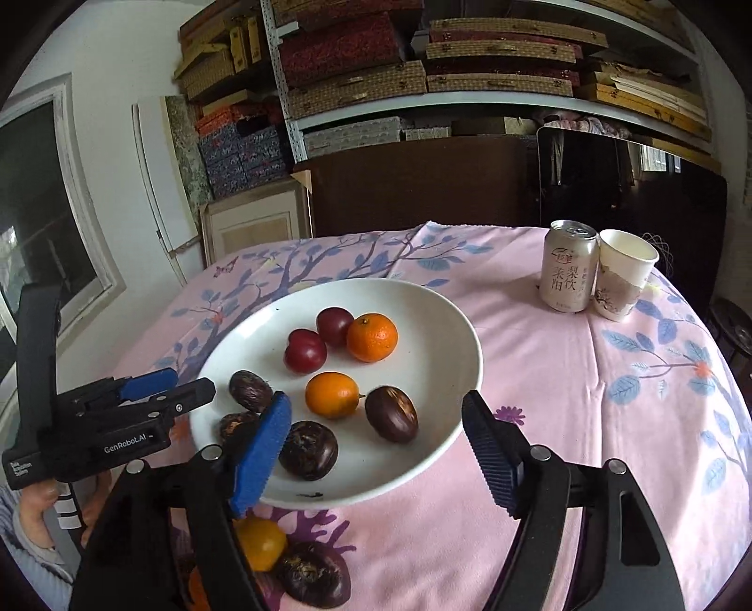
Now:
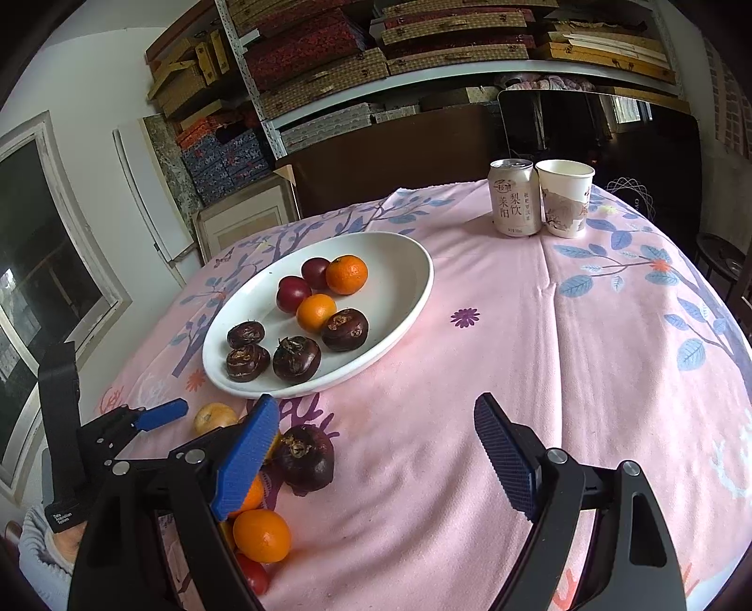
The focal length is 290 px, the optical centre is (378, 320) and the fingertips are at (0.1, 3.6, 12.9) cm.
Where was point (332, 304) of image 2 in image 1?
[354, 387]
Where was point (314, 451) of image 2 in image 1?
[329, 575]
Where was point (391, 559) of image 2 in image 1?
out of view
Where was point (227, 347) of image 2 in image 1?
[226, 397]
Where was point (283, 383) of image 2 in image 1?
[288, 474]
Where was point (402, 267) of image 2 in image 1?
[439, 338]
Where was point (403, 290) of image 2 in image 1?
[438, 369]
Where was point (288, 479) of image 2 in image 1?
[299, 599]
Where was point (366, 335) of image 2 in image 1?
[396, 438]
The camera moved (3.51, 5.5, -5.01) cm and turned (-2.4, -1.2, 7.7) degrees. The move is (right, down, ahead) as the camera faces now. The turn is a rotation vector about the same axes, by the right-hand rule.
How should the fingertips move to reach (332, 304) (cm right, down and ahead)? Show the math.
In image 1: (354, 387)
Lens distortion: small
With the camera's turn undone = (354, 387) rotated by (2.4, 1.2, -7.7) degrees = (369, 376)
Shift in y = 376 − 304 = 72 px
Pixels from centre = 376 − 320 = 56 px
Depth = (focal length × move down − pixels from centre × move ahead) ÷ shift = (290 × 5.5 − 56 × (-5.01)) ÷ 72 = (1595 − (-280.56)) ÷ 72 = 1875.56 ÷ 72 = 26.0 cm
Right of the camera = (x − centre x) × depth ÷ focal length = (332 − 378) × 26.0 ÷ 290 = -4.1 cm
Down from the camera = (y − centre y) × depth ÷ focal length = (304 − 320) × 26.0 ÷ 290 = -1.4 cm
Offset = (right, down, depth) − fingertips = (-4.1, -1.4, 26.0) − (0.1, 3.6, 12.9) = (-4.2, -5.0, 13.1) cm
Would the fingertips close on that exact spot? no
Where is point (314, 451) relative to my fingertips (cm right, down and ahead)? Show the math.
In image 1: (329, 575)
Lens distortion: too large to triangulate
Depth ≈ 16.8 cm
Right of the camera ≈ -4.0 cm
Down from the camera ≈ 8.3 cm
Offset = (right, down, depth) − fingertips = (-4.0, 8.3, 16.8) − (0.1, 3.6, 12.9) = (-4.1, 4.7, 3.9) cm
Would the fingertips close on that exact spot? no
